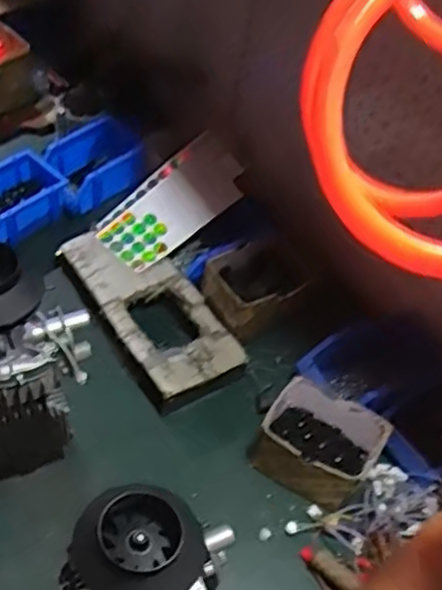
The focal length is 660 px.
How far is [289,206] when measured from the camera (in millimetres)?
1105

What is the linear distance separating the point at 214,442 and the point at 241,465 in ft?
0.188

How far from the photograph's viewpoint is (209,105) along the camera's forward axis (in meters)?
1.256

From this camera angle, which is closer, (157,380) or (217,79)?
(157,380)

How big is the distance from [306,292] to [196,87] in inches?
18.85

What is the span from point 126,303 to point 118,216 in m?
0.156

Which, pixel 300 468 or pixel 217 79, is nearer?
pixel 300 468

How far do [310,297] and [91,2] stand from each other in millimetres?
811

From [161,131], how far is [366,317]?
1.723 feet

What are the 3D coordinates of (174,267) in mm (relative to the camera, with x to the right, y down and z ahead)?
(-77, -40, 1095)

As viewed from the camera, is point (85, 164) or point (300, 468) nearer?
point (300, 468)

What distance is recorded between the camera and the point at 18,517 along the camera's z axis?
84.0 cm

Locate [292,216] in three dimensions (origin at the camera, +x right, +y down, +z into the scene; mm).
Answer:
(104, -112, 1095)

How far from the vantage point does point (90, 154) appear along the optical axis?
1.275m

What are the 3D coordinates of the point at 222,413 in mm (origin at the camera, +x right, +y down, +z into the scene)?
(2, 177, 987)

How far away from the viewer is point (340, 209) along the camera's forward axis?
25.4cm

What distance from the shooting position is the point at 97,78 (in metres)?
1.360

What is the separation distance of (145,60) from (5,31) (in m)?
0.293

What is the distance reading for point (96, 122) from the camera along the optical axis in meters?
1.268

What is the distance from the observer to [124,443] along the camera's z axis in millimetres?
932

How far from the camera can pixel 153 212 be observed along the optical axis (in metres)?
1.154
